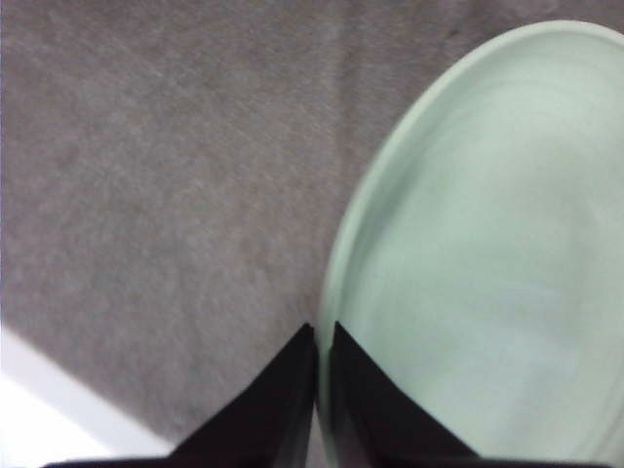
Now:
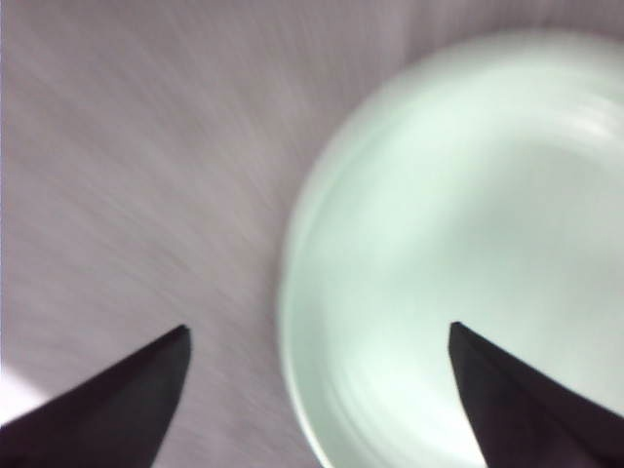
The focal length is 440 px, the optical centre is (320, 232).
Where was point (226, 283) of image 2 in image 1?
[185, 229]
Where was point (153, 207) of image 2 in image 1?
[121, 162]
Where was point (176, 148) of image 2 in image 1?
[142, 111]
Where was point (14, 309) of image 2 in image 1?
out of view
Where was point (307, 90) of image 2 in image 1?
[257, 62]
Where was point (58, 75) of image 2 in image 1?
[40, 49]
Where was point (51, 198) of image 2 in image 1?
[30, 155]
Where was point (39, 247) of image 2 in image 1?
[19, 198]
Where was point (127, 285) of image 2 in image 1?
[96, 231]
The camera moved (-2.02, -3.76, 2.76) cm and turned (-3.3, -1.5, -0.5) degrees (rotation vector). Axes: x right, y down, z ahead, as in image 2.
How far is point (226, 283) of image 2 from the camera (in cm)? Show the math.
Match in image 1: (185, 229)
Lens distortion: small
Corrected for the turn = (185, 229) rotated by (3.3, 1.5, 0.5) degrees = (197, 203)
Parallax in y = 203 − 283 = -80 px
Pixels from centre = 203 − 232 = -29 px
Depth = (focal length × move down − pixels from centre × move ahead) / parallax = (440 × (-3.76) − (-29) × 2.76) / (-80) = (-1654.4 − (-80.04)) / (-80) = -1574.36 / (-80) = 19.7 cm
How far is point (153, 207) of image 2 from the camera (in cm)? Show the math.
Match in image 1: (121, 162)
Lens distortion: small
Corrected for the turn = (121, 162) rotated by (3.3, 1.5, 0.5) degrees = (133, 135)
Parallax in y = 135 − 207 = -72 px
Pixels from centre = 135 − 232 = -97 px
Depth = (focal length × move down − pixels from centre × move ahead) / parallax = (440 × (-3.76) − (-97) × 2.76) / (-72) = (-1654.4 − (-267.72)) / (-72) = -1386.68 / (-72) = 19.3 cm
